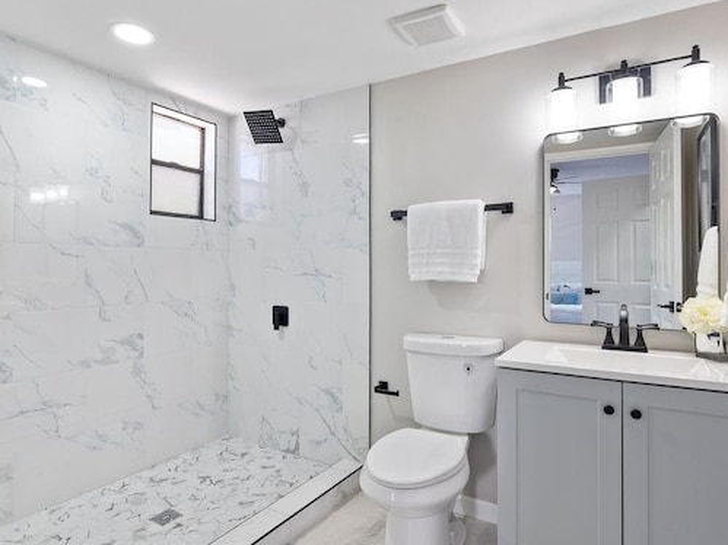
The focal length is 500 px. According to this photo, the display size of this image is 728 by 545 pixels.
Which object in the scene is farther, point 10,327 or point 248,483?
point 248,483

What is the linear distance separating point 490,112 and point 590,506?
5.62 ft

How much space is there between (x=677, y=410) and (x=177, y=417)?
254 centimetres

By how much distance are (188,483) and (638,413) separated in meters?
2.19

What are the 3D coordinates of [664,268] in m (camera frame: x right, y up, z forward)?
(1.22, 0.02, 2.02)

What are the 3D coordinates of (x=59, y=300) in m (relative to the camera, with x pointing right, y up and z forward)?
(-1.46, -0.14, 2.37)

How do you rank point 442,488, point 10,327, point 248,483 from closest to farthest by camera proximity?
point 442,488 < point 10,327 < point 248,483

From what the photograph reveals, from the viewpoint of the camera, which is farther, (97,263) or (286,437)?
(286,437)

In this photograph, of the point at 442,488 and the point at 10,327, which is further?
the point at 10,327

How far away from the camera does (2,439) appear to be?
2170mm

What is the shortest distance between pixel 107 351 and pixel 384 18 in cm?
211

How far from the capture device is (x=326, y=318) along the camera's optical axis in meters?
2.89

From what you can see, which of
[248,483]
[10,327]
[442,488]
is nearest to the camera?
[442,488]

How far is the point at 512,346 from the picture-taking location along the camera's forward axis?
2344 mm

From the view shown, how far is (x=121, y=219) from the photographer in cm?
265

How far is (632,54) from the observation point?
6.81ft

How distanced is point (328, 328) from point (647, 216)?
1.70m

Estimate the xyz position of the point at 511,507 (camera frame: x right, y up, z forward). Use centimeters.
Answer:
(54, -86, 184)

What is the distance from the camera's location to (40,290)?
90.6 inches

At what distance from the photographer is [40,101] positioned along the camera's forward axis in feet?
7.54

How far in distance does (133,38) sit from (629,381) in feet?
7.99

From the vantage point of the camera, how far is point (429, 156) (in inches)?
101

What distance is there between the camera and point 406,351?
2407 millimetres
